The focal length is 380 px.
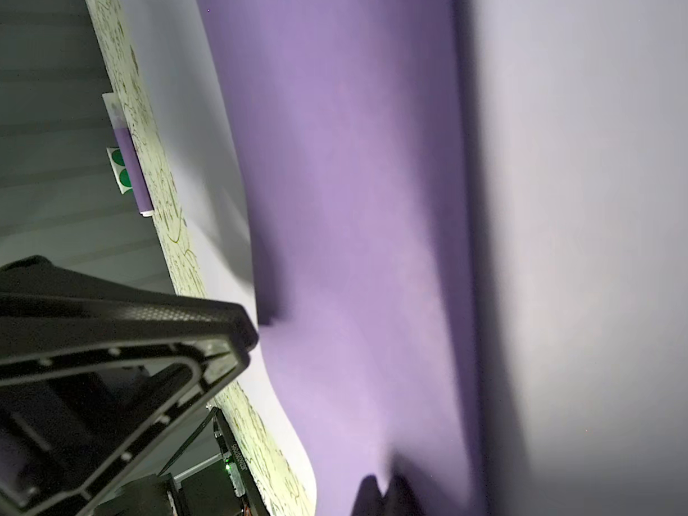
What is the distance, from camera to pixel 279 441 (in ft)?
0.70

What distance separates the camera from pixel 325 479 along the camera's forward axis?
0.13 m

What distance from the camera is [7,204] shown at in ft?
1.81

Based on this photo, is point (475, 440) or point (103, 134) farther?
point (103, 134)

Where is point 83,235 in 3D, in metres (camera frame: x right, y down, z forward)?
(-0.371, -0.027, 0.601)

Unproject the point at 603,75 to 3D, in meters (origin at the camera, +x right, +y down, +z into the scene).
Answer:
(0.023, -0.015, 0.032)

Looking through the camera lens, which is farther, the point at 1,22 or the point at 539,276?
the point at 1,22

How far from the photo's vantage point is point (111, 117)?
479 mm

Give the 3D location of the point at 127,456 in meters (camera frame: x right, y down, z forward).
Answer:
(-0.064, 0.056, 0.119)

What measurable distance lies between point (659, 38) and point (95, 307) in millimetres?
127

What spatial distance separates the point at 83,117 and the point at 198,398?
0.58 metres

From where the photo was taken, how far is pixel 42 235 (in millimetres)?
578

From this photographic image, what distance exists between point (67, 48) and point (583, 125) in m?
0.67

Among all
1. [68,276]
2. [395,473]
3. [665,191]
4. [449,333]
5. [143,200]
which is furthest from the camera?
[143,200]

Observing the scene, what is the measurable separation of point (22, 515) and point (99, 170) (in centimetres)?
57.3

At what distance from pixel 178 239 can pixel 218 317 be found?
0.28 metres

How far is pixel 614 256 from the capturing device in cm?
3.4

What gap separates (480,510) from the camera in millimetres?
61

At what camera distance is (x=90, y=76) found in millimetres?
559

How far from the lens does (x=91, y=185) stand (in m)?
0.59

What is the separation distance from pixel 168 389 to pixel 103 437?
0.085ft

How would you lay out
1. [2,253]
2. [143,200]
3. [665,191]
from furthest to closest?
[2,253]
[143,200]
[665,191]

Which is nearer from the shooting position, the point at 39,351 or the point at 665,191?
the point at 665,191
